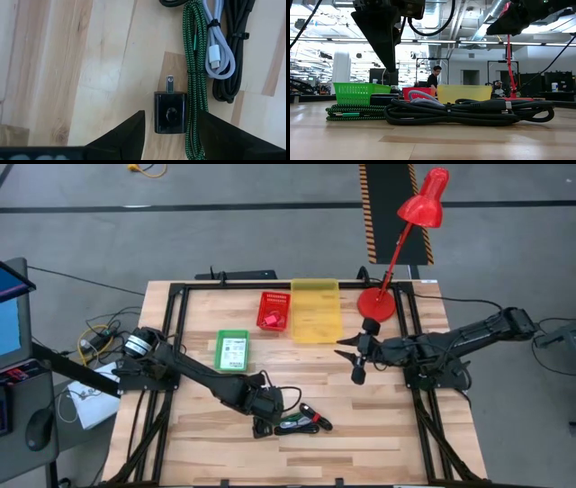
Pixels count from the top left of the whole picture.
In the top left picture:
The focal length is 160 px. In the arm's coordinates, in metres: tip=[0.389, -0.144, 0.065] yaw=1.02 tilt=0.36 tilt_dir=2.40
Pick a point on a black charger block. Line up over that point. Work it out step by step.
Black charger block: at (170, 112)
Going straight down, the gripper lands at: (166, 110)
Offset right in the picture ≈ 0.004 m
Offset up in the picture ≈ -0.001 m
Picture right, in the arm's axes = (cos(yaw), sin(yaw)) = (cos(1.02), sin(1.02)) = (0.523, 0.852)
Picture up, in the arm's axes = (-sin(yaw), cos(yaw)) = (-0.852, 0.523)
Move = offset right × picture right + offset up × picture up = 0.004 × (0.523, 0.852) + (-0.001) × (-0.852, 0.523) = (0.003, 0.003) m
Goal = tip + move = (0.389, -0.144) + (0.003, 0.003) = (0.392, -0.141) m
Length of the move = √(0.003² + 0.003²) = 0.004 m
Lined up already (within 0.02 m)? 0.004 < 0.02, so yes
